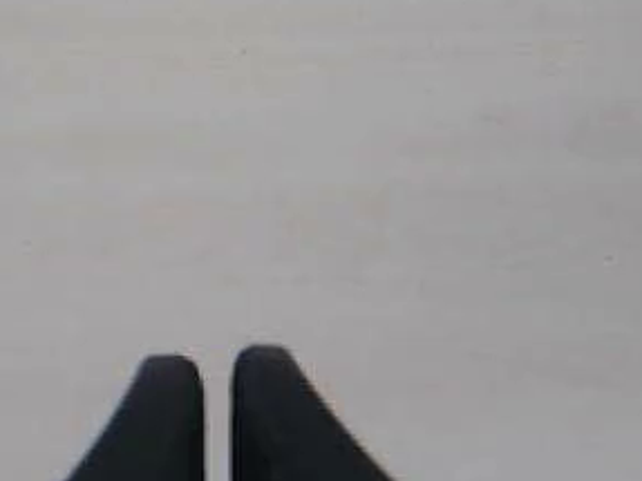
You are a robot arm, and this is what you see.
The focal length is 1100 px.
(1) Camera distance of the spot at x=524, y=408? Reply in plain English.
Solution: 378 mm, roughly.
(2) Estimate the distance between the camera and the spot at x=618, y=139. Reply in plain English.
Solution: Somewhere near 512 mm.
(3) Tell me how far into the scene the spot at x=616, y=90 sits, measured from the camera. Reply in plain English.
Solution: 547 mm or so.
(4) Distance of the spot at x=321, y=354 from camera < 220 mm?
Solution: no
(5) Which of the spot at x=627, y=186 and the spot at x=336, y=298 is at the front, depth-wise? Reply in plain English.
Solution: The spot at x=336, y=298, it seems.
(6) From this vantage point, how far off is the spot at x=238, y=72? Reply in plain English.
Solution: That's 532 mm.
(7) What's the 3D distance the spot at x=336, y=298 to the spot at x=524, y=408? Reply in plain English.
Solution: About 76 mm apart.
